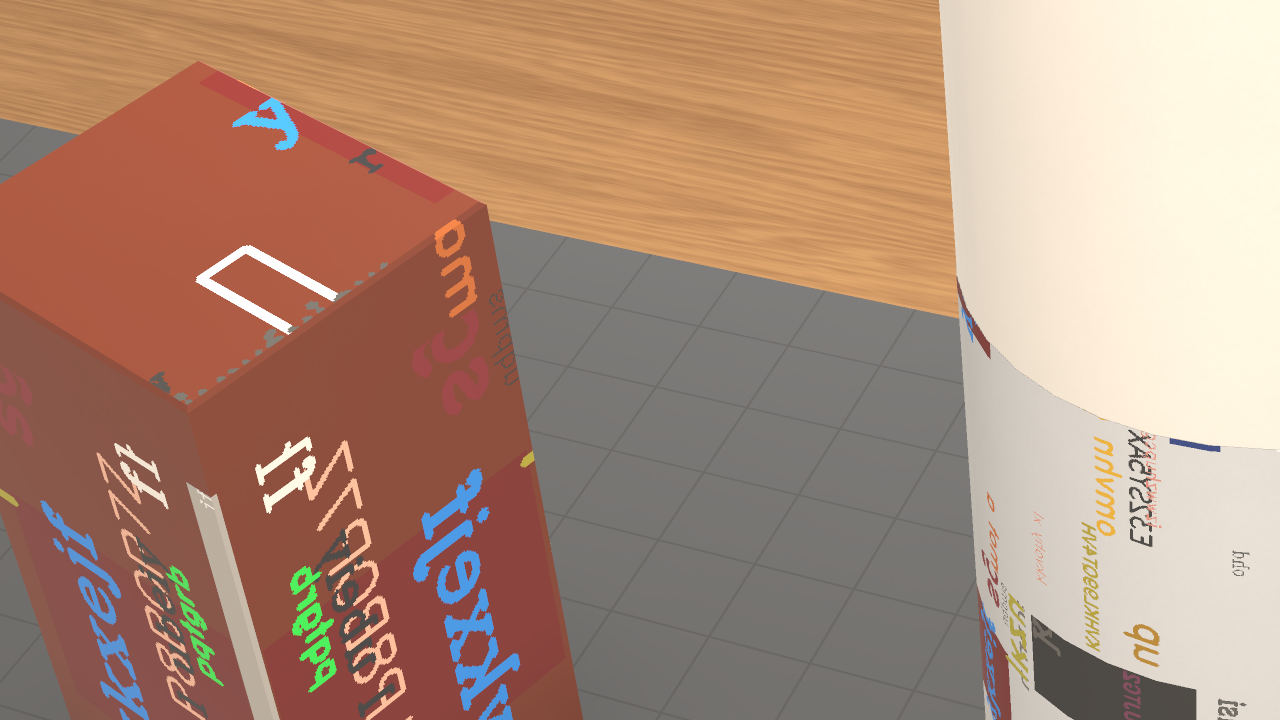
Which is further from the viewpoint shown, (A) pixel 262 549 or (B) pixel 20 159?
(B) pixel 20 159

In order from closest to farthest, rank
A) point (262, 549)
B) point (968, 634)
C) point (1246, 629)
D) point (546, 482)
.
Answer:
point (1246, 629) < point (262, 549) < point (968, 634) < point (546, 482)

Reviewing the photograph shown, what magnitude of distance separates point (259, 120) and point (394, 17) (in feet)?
4.85

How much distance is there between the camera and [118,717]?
563 millimetres

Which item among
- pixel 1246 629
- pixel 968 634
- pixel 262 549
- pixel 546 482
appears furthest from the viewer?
pixel 546 482

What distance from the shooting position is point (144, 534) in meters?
0.51

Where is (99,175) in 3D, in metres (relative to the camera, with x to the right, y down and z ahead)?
(-0.092, -0.031, 0.516)

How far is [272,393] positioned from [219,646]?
5.4 cm

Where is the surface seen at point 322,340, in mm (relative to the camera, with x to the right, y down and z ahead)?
(-50, -3, 481)

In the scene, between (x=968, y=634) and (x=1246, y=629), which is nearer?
(x=1246, y=629)

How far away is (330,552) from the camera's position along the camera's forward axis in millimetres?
503

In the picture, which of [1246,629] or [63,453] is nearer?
[1246,629]

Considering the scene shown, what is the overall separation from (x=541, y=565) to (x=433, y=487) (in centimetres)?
3.9

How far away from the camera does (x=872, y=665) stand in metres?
0.59

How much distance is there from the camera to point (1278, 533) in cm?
40.5

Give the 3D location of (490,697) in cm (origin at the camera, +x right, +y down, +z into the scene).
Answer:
(-2.7, 6.1, 55.1)

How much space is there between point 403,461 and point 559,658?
7.1 cm

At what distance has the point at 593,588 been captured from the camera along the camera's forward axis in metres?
0.62

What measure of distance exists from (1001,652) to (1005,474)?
4.0 cm

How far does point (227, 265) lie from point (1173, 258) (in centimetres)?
17.4

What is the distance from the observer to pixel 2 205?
1.683ft

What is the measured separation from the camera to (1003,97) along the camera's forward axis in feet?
1.26

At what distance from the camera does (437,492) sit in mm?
517
